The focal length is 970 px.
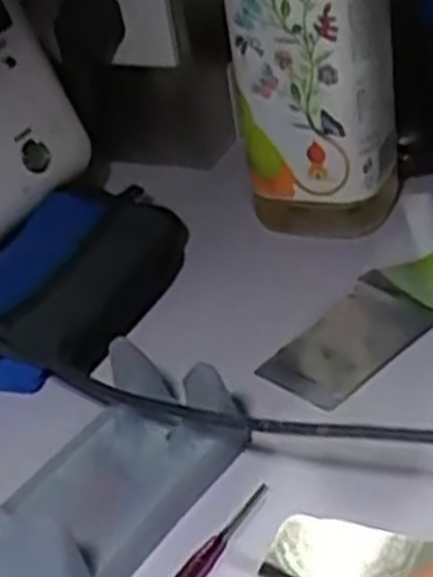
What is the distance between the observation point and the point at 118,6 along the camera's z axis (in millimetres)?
579

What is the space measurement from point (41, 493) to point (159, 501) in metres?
0.04

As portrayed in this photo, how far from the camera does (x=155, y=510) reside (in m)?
0.36

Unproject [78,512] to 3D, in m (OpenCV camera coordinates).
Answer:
(-0.050, 0.082, 0.358)

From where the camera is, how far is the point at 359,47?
461 mm

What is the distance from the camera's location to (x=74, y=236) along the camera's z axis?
522 millimetres

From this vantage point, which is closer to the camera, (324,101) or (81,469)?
(81,469)

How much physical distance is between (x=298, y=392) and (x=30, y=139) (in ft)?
0.73

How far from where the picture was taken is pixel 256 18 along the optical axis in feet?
1.53

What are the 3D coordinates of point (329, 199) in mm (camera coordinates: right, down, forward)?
(59, -46, 507)

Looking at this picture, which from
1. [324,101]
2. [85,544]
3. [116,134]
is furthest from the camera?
[116,134]

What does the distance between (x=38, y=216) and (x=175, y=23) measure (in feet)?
0.47

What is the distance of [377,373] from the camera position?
1.360 feet

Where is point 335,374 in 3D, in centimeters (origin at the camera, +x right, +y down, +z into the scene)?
(5.2, 3.8, 42.2)

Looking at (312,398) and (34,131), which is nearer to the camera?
(312,398)

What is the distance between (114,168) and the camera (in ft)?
2.13

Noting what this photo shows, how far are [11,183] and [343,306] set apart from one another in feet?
0.63

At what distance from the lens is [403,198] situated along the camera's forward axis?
1.828ft

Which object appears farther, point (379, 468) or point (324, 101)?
point (324, 101)

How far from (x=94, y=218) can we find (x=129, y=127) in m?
0.12

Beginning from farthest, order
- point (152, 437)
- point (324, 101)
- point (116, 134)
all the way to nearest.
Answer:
1. point (116, 134)
2. point (324, 101)
3. point (152, 437)

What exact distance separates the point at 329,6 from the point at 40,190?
189 mm

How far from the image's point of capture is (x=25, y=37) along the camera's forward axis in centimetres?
54.5
